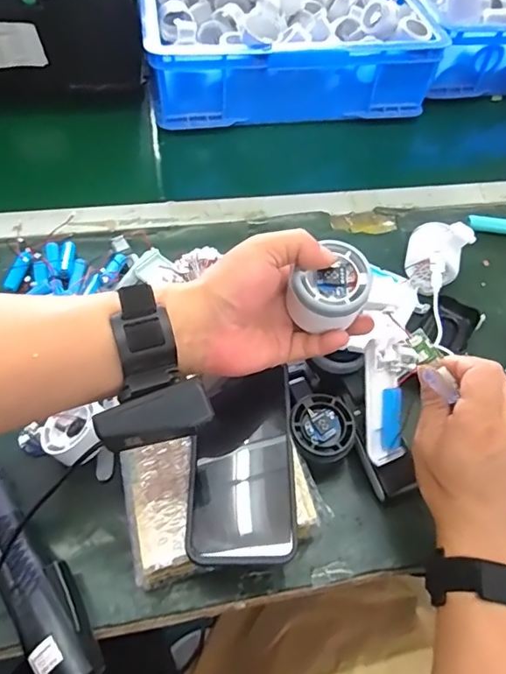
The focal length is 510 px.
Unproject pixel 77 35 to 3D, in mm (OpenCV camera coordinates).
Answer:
(-241, -416, 677)

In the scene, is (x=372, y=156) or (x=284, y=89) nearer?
(x=284, y=89)

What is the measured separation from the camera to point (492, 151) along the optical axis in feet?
2.820

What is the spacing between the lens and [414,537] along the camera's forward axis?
432 mm

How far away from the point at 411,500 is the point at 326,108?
1.830 ft

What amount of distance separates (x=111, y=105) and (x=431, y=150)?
533 millimetres

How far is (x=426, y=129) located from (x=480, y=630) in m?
0.750

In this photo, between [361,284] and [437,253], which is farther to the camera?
[437,253]

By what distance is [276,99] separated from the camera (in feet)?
2.290

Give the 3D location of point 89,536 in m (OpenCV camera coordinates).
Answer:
(-0.131, 0.158, 0.427)

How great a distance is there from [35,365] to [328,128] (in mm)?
624

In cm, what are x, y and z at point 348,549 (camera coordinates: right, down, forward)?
(8.0, 17.4, 43.3)

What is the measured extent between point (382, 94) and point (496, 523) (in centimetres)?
60.9

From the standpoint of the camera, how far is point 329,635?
26.93 inches

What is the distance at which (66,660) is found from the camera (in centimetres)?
34.9

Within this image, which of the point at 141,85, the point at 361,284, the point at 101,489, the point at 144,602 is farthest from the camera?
the point at 141,85

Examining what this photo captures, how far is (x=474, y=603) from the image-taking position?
0.327 m

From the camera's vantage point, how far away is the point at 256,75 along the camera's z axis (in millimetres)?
654

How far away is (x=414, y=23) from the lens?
0.674m

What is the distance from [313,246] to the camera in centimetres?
34.7

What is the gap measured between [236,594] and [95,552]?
0.116 m

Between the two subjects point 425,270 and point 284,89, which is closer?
point 425,270

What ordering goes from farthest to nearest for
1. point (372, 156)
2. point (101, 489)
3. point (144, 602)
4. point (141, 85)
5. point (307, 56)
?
point (372, 156) > point (141, 85) > point (307, 56) > point (101, 489) > point (144, 602)
